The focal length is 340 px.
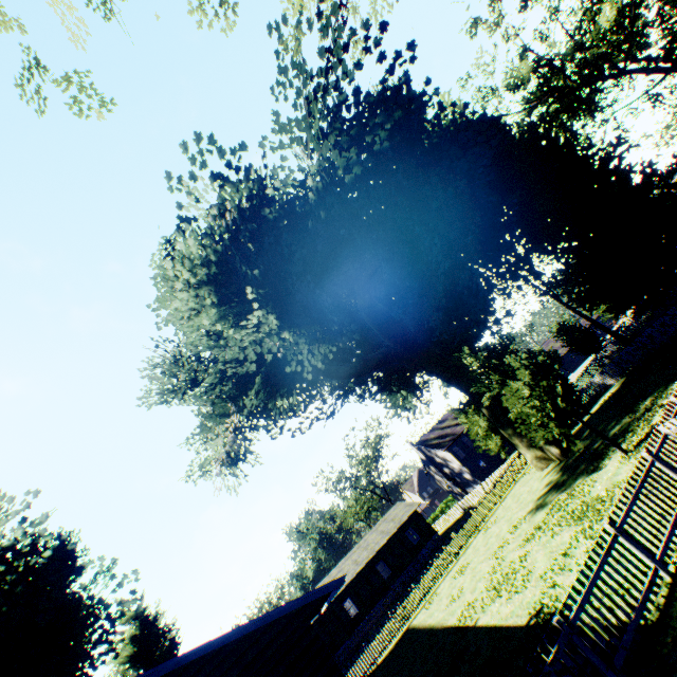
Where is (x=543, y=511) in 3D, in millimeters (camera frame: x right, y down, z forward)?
(10648, 8997, 17609)

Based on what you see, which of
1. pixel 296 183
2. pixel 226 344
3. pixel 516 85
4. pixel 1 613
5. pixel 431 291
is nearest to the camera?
pixel 1 613

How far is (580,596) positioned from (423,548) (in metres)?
38.0

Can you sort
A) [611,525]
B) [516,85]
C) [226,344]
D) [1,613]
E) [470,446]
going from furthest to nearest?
[470,446] → [516,85] → [226,344] → [1,613] → [611,525]

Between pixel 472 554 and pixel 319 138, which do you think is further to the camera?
pixel 472 554

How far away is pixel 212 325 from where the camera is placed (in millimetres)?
22359

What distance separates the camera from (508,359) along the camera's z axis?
14.7 m

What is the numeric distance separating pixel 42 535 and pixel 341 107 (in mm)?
22217

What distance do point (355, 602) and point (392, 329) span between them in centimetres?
3061

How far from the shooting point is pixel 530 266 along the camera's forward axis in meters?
31.8

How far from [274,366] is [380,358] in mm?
9348

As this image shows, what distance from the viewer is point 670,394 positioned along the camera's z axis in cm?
1569

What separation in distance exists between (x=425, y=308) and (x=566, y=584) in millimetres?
16052

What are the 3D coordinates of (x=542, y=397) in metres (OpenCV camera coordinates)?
(8.37, 2.41, 13.91)

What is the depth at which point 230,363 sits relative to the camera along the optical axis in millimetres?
25703

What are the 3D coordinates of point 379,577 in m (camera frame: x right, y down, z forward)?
(4.47, 26.18, 37.16)

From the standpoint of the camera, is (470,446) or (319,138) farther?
(470,446)

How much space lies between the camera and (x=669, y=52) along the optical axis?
30.0 meters

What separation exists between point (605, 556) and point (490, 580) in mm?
11260

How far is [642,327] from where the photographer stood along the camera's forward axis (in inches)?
1316

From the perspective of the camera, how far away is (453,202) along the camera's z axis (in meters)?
20.2

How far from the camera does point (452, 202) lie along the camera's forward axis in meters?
21.0

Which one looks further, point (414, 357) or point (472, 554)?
point (414, 357)
